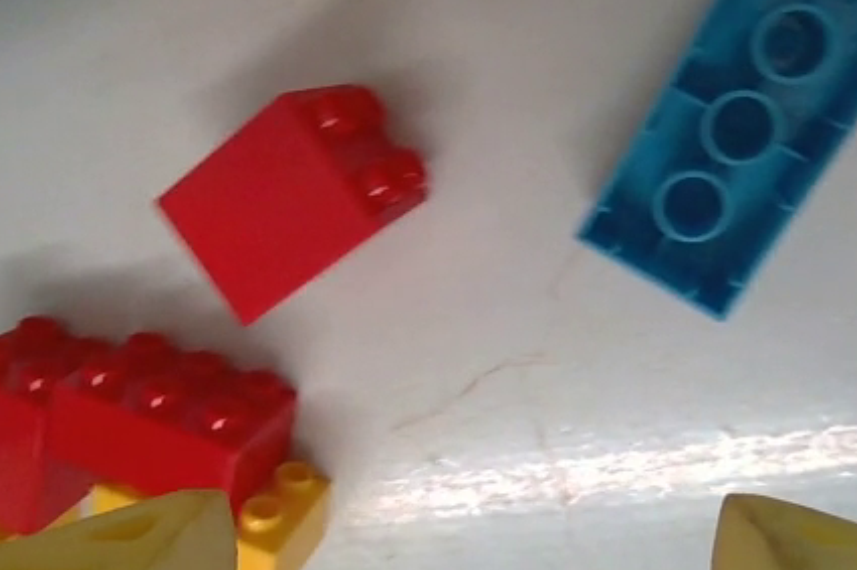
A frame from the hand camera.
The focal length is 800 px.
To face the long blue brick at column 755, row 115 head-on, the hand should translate 1.9 in to the right and 1.2 in up.
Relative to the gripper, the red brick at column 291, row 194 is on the left.
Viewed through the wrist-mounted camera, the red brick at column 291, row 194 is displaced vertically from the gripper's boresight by 0.5 in up.
